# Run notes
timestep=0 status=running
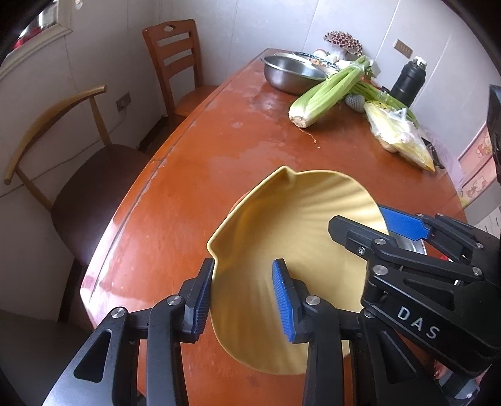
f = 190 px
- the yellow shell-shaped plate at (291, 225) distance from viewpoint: 0.142 m
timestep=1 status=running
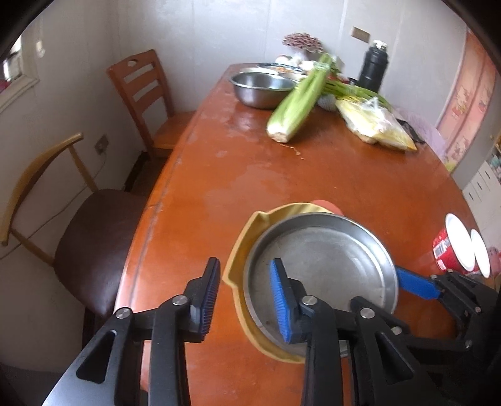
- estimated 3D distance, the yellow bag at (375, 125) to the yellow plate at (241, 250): 0.400 m
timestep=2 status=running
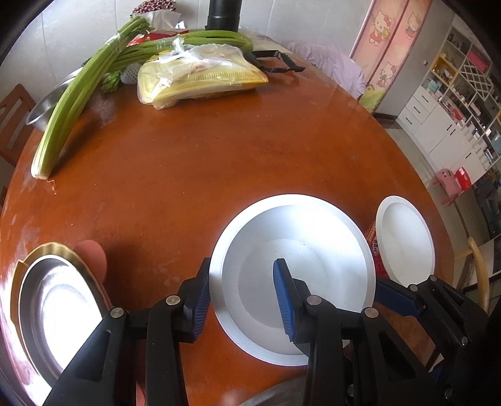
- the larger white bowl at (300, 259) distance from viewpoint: 0.148 m
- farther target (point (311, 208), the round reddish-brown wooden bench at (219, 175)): The round reddish-brown wooden bench at (219, 175)
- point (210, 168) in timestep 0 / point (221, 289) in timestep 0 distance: 0.162 m
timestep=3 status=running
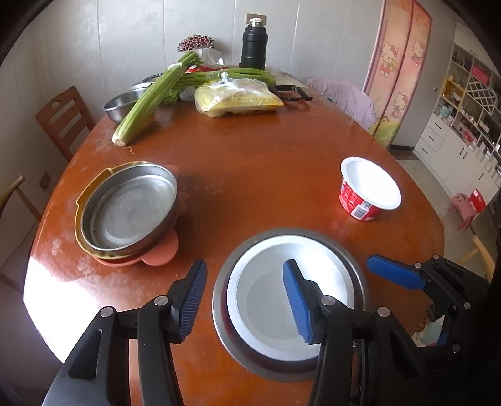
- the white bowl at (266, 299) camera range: 0.181 m
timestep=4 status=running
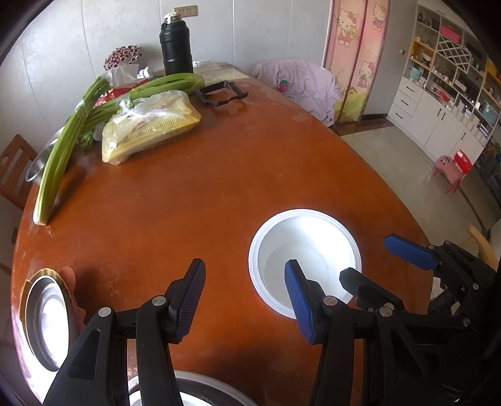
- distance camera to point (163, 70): 0.740 m
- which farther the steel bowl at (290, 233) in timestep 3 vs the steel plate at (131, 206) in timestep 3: The steel plate
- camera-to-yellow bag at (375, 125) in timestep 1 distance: 0.321 m
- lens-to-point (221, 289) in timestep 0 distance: 0.104 m
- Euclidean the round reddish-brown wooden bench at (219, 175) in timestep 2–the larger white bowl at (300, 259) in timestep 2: 0.124 m
